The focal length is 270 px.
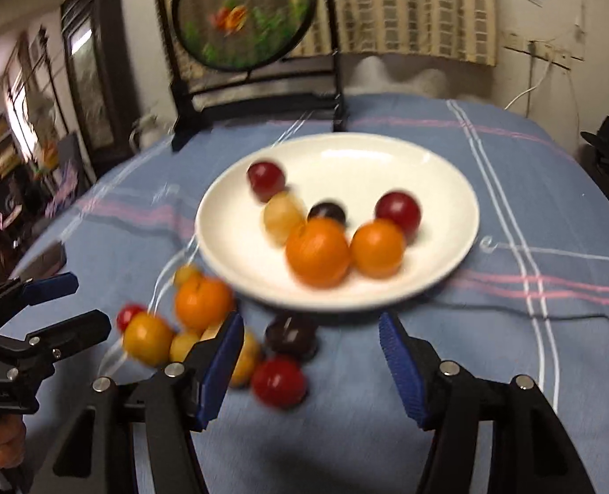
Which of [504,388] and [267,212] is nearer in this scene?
[504,388]

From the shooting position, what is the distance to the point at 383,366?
0.481ft

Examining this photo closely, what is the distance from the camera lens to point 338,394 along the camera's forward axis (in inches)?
5.48

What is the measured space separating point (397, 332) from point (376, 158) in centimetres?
25.1

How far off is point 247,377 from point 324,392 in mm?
45

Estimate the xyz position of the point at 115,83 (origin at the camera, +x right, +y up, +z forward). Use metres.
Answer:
(-1.049, 0.897, 1.026)

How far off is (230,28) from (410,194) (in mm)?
460

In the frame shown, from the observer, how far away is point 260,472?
107 mm

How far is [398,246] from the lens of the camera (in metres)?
0.17

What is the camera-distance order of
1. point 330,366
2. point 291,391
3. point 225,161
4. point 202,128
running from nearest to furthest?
1. point 291,391
2. point 330,366
3. point 225,161
4. point 202,128

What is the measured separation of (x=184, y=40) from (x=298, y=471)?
2.142 ft

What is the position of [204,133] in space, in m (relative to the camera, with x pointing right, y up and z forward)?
(-0.218, 0.245, 0.526)

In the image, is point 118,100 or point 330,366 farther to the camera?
point 118,100

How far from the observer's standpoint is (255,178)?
0.850 feet

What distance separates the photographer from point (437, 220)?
0.22 meters

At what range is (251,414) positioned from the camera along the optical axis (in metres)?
0.14

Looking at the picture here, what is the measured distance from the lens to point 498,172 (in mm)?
264

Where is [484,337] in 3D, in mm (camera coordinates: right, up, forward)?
(115, -59, 141)

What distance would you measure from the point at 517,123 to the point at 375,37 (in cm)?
64.8

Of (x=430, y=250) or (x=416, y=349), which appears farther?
(x=430, y=250)

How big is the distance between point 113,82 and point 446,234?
1.68 meters

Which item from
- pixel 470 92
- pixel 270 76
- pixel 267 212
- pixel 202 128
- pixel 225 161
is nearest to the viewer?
pixel 267 212

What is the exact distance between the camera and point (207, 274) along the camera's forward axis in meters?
0.23
